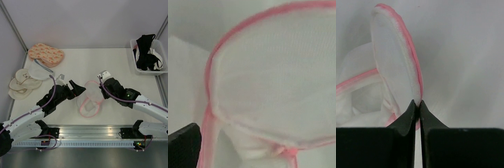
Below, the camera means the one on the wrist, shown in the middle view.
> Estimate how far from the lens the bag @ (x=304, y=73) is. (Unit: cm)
I'd estimate 22.3cm.
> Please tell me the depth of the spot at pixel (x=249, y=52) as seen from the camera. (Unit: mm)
Looks like 211mm.
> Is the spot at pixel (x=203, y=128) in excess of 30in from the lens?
No
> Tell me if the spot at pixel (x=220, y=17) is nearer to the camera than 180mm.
No
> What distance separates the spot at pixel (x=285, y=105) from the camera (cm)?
Maybe 25.0cm.
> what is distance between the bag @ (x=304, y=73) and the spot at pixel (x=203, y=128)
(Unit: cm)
I get 13.1cm.
